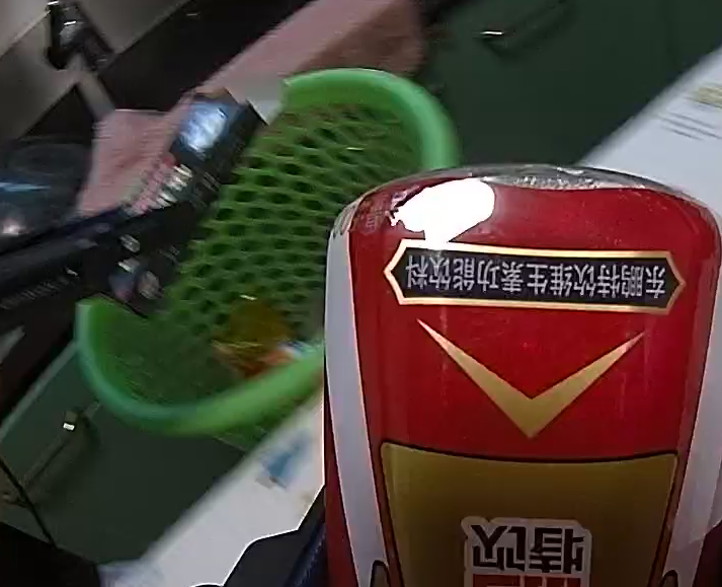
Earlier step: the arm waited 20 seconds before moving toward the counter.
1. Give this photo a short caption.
Red and gold drink near a green basket
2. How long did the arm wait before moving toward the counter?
20 seconds
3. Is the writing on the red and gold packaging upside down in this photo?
Yes, it's upside down.
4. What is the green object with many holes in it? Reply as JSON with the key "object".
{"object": "basket"}
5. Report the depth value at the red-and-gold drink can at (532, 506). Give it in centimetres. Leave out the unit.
7.1
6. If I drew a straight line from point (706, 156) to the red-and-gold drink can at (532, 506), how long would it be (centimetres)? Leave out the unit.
26.3
